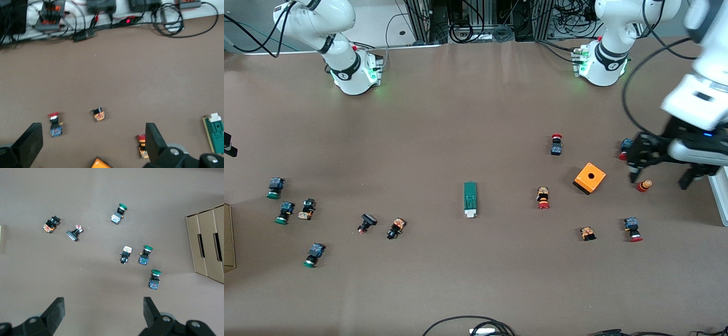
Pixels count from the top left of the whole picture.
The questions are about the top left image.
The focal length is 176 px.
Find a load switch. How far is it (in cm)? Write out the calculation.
Pixel: (217, 134)
Endpoints: (210, 114), (222, 154)
Span in the image = √((222 - 210)² + (154 - 114)²) = 42 px
Real span ≈ 13.5 cm
Distance from the camera = focal length · real span / span in the image = 176 · 13.5 / 42 = 56.6 cm
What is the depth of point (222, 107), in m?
0.66
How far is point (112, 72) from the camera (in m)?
0.68
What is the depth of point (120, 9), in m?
0.74
